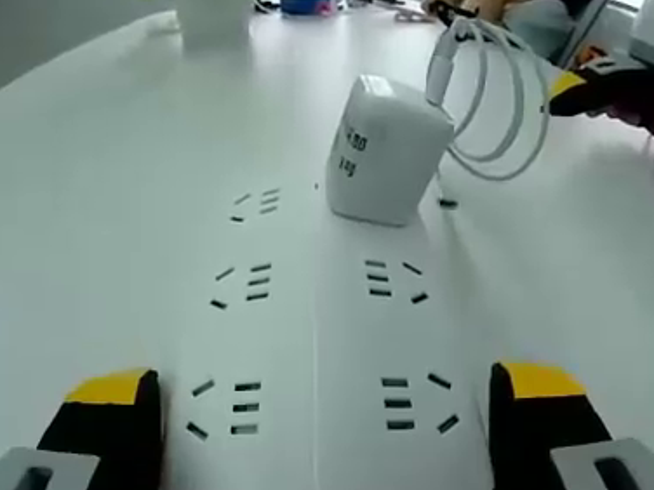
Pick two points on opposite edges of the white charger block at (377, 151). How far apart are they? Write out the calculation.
Actual size: about 3.8 cm
Edge pixels: (336, 137), (433, 171)
Size in pixels = sqrt((433 - 336)^2 + (171 - 137)^2) = 103 px
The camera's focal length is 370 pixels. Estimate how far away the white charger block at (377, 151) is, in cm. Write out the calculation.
Distance from the camera = focal length * actual size / size in pixels = 370 * 3.8 / 103 = 13.7 cm
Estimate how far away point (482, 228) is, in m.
0.18
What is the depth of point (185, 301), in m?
0.15
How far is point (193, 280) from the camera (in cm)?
16.0
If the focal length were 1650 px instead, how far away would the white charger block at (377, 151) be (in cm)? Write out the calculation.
Distance from the camera = focal length * actual size / size in pixels = 1650 * 3.8 / 103 = 60.9 cm
